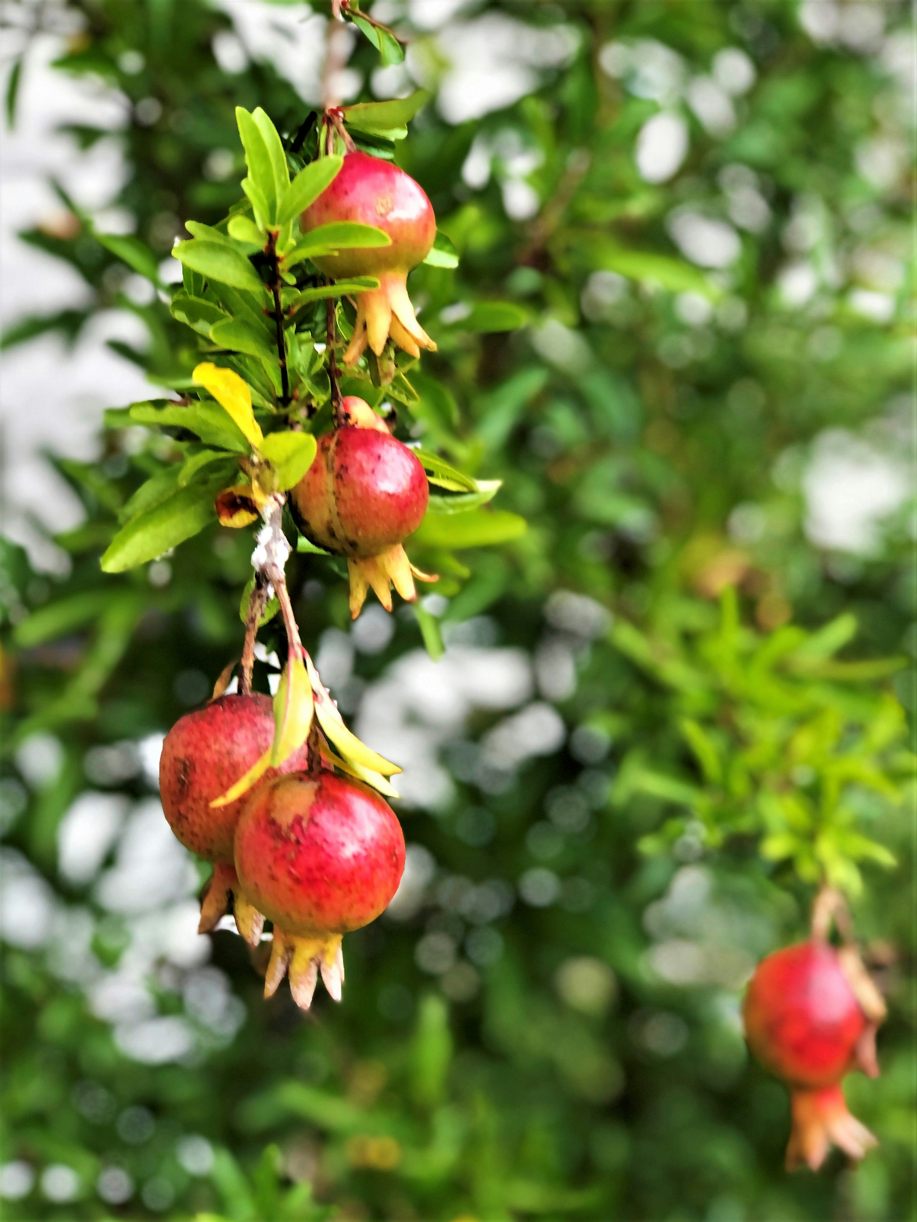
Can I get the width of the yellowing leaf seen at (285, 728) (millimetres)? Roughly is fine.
10 mm
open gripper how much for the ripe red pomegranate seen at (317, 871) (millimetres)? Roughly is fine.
44 mm
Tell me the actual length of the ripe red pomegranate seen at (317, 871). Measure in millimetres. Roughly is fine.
63 mm
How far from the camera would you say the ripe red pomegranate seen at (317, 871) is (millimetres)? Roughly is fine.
438 mm
